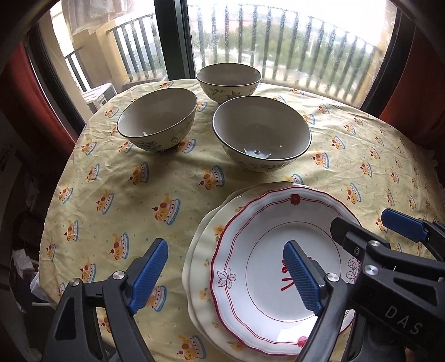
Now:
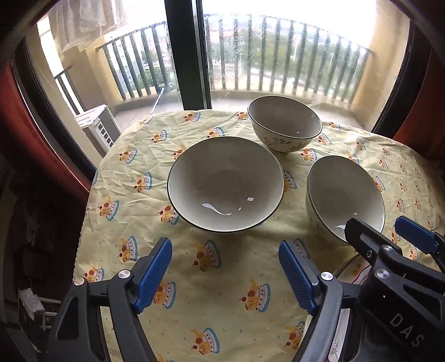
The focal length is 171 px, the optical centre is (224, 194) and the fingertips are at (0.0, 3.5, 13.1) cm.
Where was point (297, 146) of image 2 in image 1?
[231, 95]
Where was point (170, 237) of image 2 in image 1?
[121, 162]
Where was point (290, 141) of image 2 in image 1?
[223, 90]
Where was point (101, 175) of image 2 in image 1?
[88, 126]
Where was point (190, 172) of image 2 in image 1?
[140, 112]
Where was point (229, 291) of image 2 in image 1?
[147, 201]
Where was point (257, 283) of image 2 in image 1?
[170, 197]
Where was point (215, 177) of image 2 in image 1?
[159, 117]
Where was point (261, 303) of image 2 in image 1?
[169, 216]
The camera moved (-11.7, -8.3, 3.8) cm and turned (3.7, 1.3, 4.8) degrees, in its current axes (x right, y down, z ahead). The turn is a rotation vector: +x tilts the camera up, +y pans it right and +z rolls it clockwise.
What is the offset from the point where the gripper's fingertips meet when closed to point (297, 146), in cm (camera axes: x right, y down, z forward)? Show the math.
Match in image 1: (231, 95)
Lens distortion: too large to triangulate
Estimated depth ≈ 23.6 cm
Right of the camera ≈ 11.1 cm
Down from the camera ≈ -7.3 cm
Offset = (right, down, depth) − fingertips = (11.1, -7.3, 23.6) − (0.0, 3.5, 13.1) = (11.1, -10.8, 10.5) cm
Between the fingers? no
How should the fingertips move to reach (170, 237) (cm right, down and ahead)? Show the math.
Match in image 1: (121, 162)
Lens distortion: too large to triangulate
Estimated depth ≈ 21.8 cm
Right of the camera ≈ -7.2 cm
Down from the camera ≈ 5.7 cm
Offset = (right, down, depth) − fingertips = (-7.2, 5.7, 21.8) − (0.0, 3.5, 13.1) = (-7.2, 2.2, 8.7) cm
Between the fingers? no
